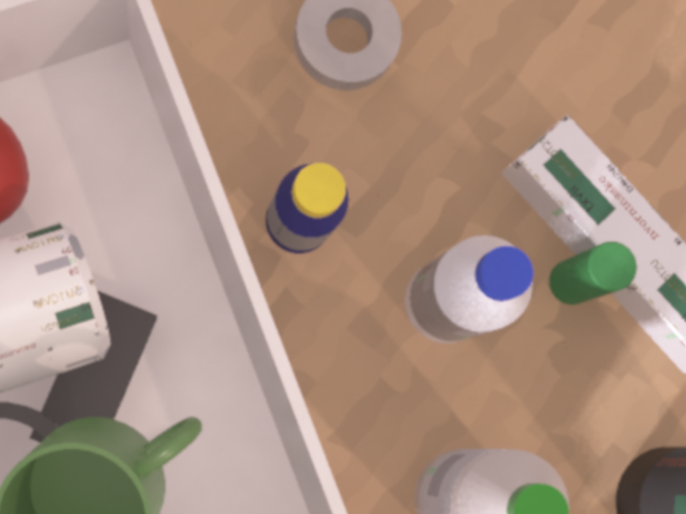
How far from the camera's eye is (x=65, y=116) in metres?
0.771

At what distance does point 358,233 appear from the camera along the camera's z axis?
0.794m

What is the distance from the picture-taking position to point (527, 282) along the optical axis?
2.177 feet

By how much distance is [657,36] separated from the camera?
85.1 centimetres

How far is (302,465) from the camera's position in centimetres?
69.6

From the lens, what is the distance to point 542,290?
80.8cm
